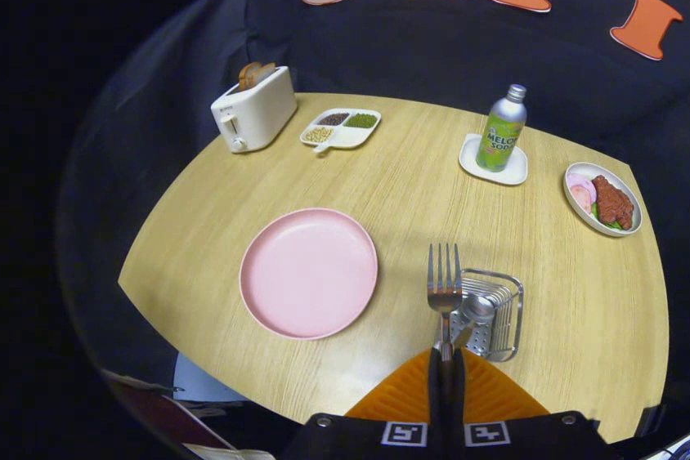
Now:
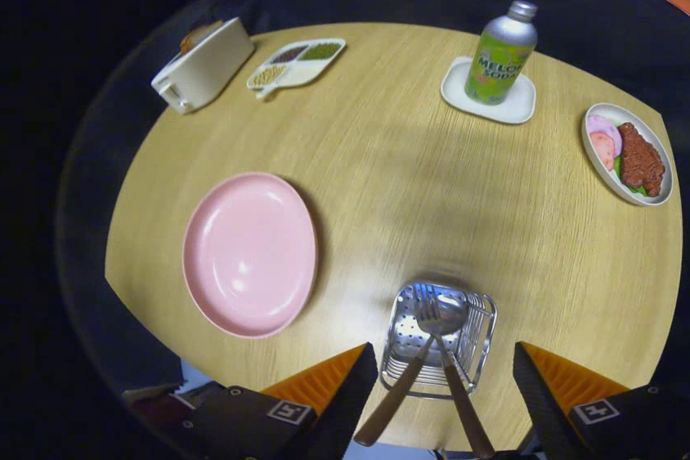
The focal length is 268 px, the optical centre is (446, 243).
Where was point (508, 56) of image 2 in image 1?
[507, 131]
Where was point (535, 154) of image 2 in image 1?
[531, 206]
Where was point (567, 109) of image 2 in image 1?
[551, 170]
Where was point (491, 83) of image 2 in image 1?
[496, 154]
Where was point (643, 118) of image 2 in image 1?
[613, 170]
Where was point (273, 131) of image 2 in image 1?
[329, 182]
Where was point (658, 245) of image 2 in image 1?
[639, 266]
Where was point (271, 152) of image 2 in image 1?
[329, 199]
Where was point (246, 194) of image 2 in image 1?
[311, 223]
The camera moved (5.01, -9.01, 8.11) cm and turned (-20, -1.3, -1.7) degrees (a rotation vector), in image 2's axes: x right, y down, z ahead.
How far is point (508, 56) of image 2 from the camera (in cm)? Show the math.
Same point in image 1: (507, 131)
Lens distortion: too large to triangulate
Depth by eye ≈ 22.3 cm
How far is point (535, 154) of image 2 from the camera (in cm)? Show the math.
Same point in image 1: (531, 206)
Lens distortion: too large to triangulate
Depth by eye ≈ 32.9 cm
